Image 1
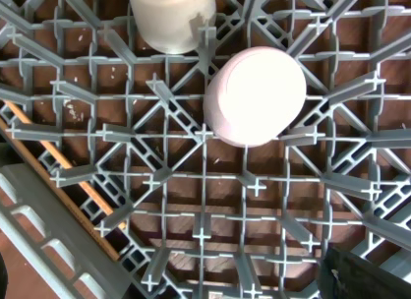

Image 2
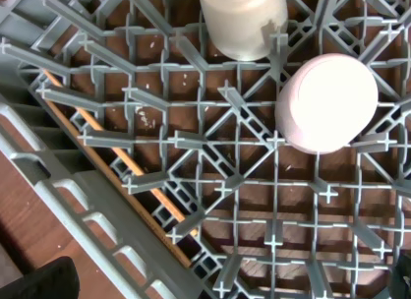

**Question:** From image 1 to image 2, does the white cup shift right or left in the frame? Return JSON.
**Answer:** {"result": "right"}

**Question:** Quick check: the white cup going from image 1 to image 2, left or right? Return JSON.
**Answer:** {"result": "right"}

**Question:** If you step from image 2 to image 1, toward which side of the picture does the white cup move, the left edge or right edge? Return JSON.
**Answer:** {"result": "left edge"}

